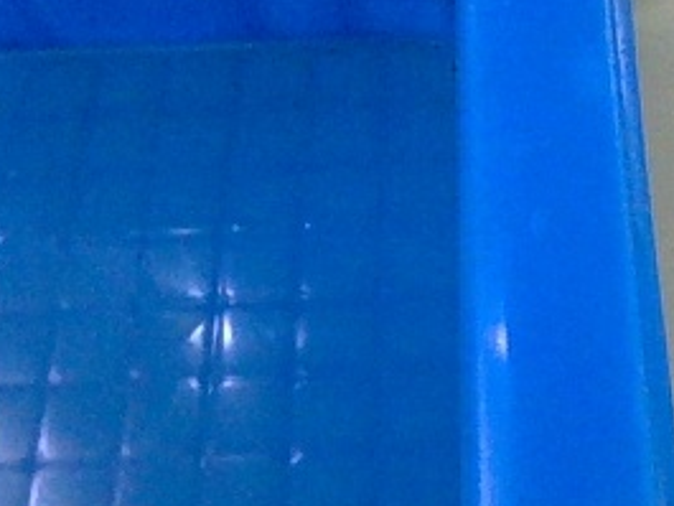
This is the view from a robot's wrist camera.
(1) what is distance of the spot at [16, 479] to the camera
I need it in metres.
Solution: Approx. 0.257 metres
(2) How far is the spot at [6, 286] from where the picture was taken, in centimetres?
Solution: Approx. 28.4 centimetres
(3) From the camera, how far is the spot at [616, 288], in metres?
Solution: Approx. 0.087 metres
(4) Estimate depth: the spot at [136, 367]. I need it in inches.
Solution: Approx. 10.5 inches
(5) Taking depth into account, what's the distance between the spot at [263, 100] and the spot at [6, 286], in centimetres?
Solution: Approx. 8.5 centimetres
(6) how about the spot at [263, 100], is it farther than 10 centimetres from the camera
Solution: Yes
